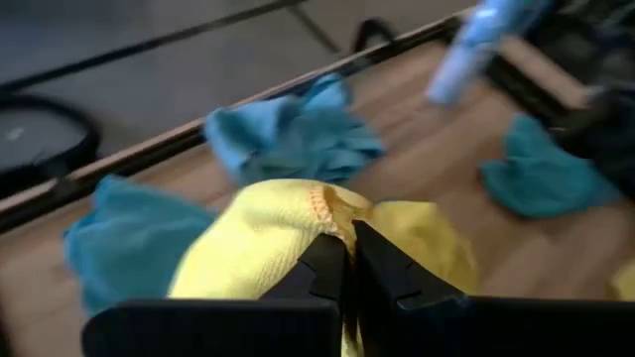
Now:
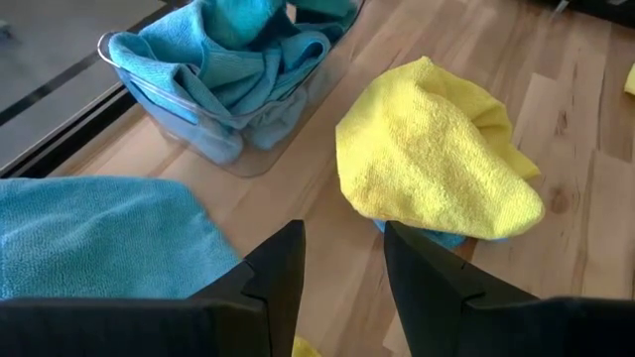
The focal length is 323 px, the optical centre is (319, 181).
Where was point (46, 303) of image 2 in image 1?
on the gripper
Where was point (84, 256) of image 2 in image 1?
[141, 253]
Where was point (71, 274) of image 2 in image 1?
[129, 263]
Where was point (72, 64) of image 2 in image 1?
[184, 27]
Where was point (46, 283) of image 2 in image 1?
[114, 264]
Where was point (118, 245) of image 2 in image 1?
[163, 252]
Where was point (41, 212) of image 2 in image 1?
[126, 210]
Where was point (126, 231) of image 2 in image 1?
[172, 244]
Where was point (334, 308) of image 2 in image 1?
out of view
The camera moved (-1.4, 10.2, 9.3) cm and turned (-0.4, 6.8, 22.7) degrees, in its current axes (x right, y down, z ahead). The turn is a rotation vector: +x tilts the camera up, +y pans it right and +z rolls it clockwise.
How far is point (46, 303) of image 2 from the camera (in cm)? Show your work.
Match in image 1: it moves with the camera, so can't triangulate
Depth ≈ 3.4 cm
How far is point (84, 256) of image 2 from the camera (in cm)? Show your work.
Match in image 1: (141, 253)
Lens distortion: small
With the camera's turn undone = (141, 253) rotated by (0.4, -6.8, -22.7) degrees = (134, 331)
Parallax in y = 331 − 256 = 75 px
Pixels from centre = 331 − 181 = 150 px
Depth = (focal length × move down − pixels from centre × move ahead) ÷ parallax = (323 × 10.2 − 150 × 9.3) ÷ 75 = (3294.6 − 1395) ÷ 75 = 1899.6 ÷ 75 = 25.3 cm
